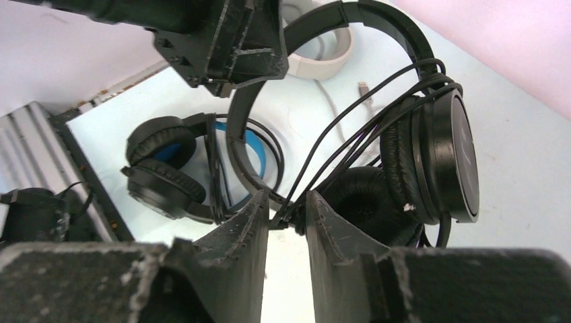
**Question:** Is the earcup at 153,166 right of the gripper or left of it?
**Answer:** left

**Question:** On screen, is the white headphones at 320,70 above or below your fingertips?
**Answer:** above

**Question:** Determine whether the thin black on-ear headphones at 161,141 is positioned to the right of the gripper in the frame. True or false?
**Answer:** false

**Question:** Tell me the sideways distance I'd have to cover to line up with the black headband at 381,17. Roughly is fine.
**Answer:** right: 6 cm

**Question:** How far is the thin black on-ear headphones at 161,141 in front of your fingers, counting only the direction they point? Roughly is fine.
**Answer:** 18 cm

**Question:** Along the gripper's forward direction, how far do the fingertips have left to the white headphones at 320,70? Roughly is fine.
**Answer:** 37 cm

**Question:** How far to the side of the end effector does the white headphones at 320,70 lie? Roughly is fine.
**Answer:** right: 6 cm

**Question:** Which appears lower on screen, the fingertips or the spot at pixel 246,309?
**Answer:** the spot at pixel 246,309

